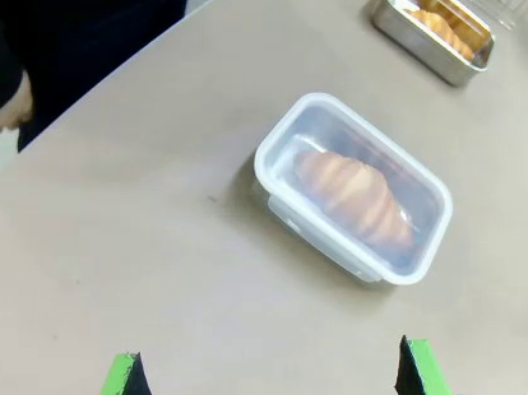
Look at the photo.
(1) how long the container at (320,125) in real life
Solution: 7.5 in
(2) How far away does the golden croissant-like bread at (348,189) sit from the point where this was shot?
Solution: 17.3 in
